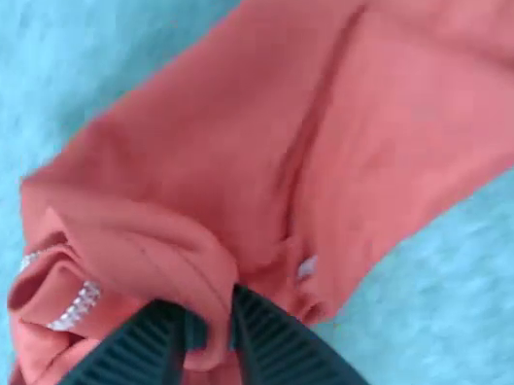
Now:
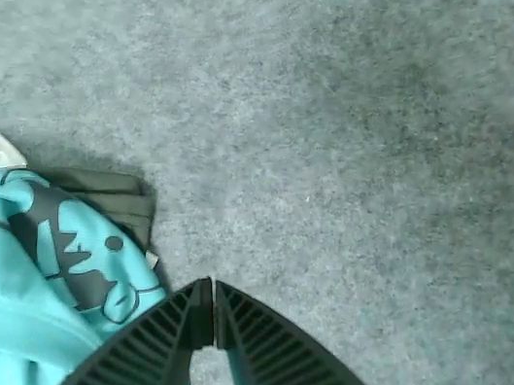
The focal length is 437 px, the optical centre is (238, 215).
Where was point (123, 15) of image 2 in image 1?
out of view
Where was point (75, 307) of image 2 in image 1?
out of view
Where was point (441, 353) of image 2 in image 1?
out of view
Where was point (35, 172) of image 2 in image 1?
out of view
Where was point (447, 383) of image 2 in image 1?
out of view
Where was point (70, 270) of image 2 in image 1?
out of view
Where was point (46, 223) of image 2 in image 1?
out of view
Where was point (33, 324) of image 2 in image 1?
out of view
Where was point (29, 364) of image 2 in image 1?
out of view
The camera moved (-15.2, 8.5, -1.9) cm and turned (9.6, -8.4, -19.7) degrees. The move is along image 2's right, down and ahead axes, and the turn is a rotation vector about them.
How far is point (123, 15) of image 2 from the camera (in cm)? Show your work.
Same point in image 1: out of view, so can't triangulate
Estimated depth ≈ 27.3 cm
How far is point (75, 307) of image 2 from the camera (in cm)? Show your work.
Same point in image 1: out of view, so can't triangulate
Estimated depth ≈ 23.8 cm
